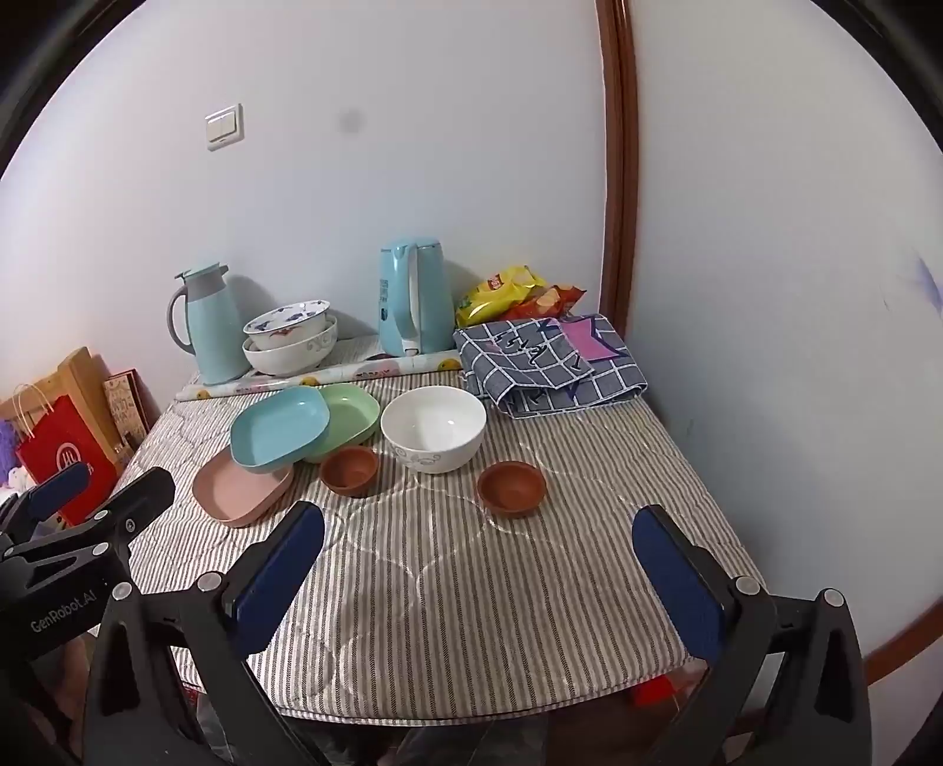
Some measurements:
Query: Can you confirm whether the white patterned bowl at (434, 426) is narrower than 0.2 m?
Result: yes
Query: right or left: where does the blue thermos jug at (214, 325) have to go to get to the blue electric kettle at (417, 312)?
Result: right
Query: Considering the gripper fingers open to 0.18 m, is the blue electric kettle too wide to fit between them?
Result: no
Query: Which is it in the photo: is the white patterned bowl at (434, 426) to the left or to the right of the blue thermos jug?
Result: right
